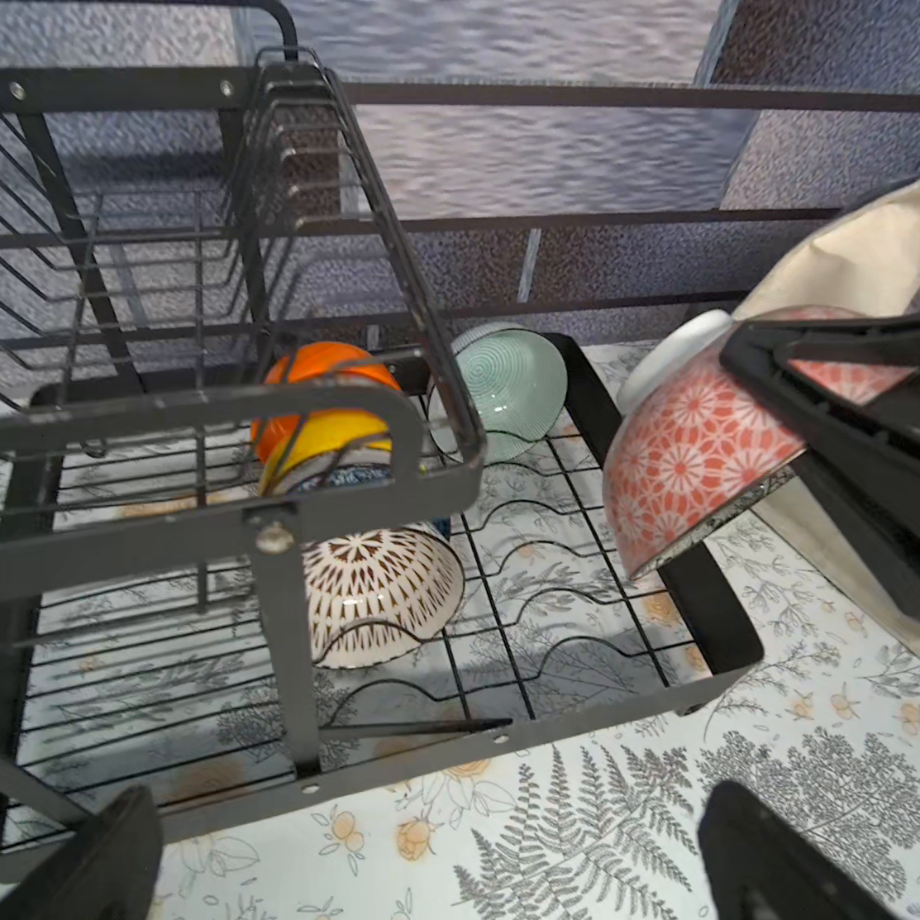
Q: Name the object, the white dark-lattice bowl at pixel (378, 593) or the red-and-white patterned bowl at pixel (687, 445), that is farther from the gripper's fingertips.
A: white dark-lattice bowl
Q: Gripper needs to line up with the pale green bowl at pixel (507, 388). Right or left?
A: right
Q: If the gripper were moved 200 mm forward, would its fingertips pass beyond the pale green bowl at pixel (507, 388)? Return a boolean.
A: False
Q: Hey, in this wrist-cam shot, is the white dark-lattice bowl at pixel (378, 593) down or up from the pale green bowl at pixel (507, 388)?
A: down
